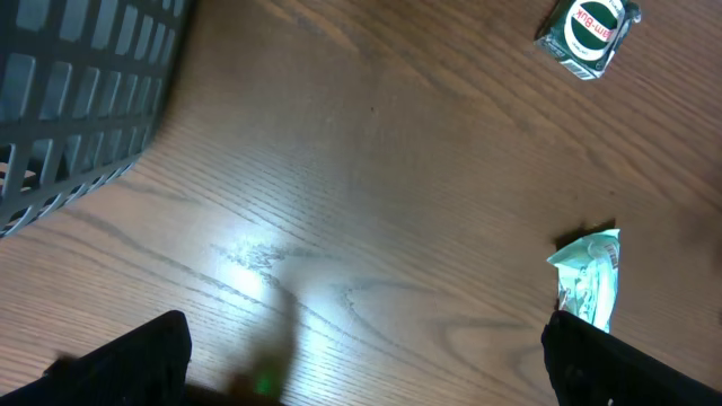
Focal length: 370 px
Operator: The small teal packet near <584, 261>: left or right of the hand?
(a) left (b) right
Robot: (b)
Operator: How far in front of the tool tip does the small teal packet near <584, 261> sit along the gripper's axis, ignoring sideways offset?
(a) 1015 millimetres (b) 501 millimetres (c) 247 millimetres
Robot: (c)
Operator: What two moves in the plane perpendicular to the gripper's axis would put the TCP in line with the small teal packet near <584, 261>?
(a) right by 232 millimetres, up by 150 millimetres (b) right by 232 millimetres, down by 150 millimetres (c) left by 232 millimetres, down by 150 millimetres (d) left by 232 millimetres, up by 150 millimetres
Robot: (b)
